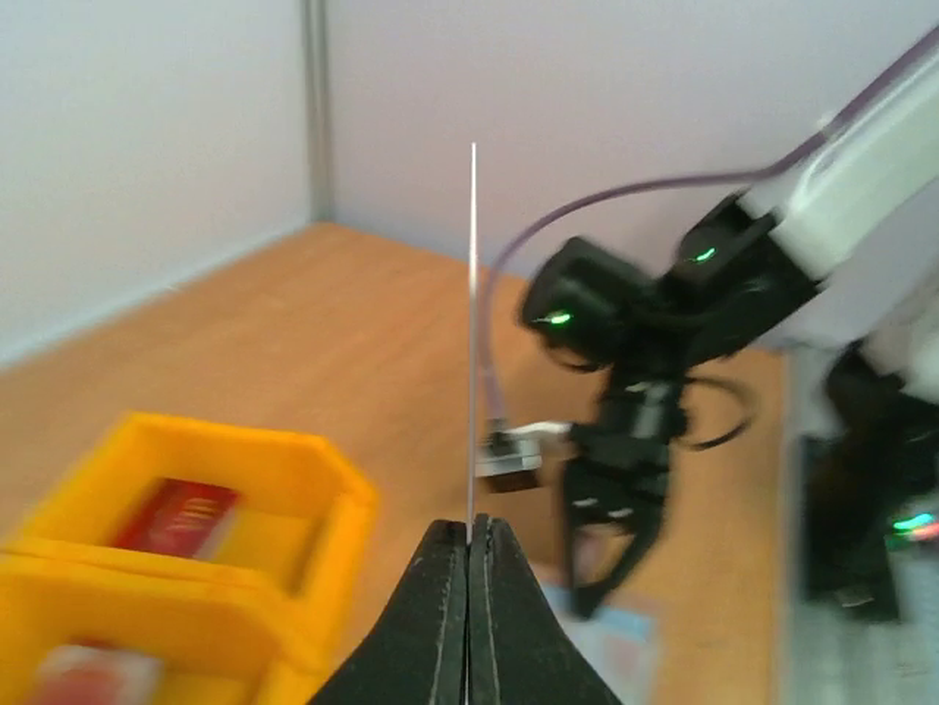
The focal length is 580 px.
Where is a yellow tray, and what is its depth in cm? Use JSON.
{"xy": [291, 550], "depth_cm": 40.8}
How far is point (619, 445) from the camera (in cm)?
33.1
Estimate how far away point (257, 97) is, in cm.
77.1
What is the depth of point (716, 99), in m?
0.640
